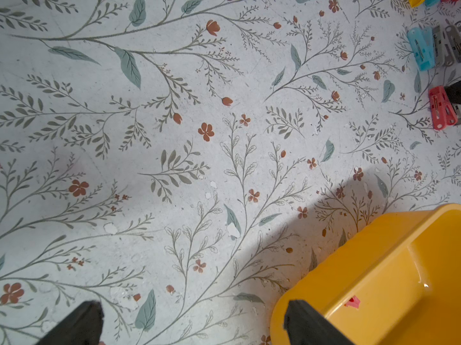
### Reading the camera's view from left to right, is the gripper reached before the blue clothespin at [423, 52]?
yes

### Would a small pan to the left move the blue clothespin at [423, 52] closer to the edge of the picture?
yes

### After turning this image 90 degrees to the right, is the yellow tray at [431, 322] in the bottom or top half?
bottom

